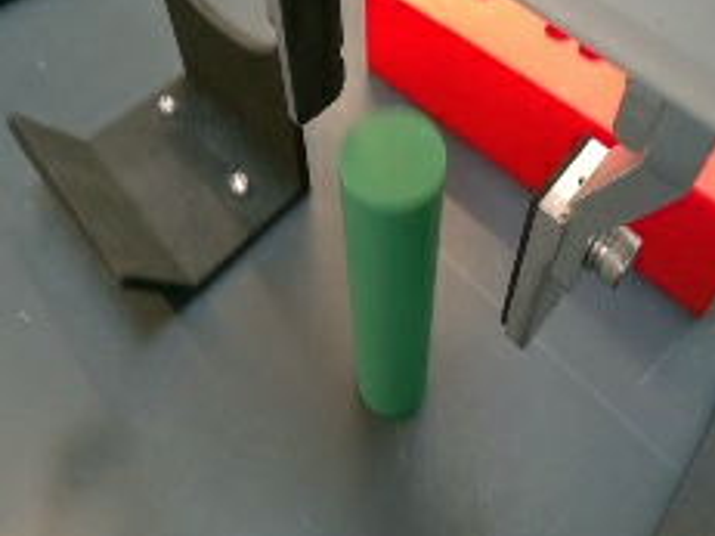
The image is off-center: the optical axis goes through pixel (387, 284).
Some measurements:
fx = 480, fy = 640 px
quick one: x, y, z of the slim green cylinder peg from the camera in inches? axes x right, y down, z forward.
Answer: [0.1, -1.1, 5.6]
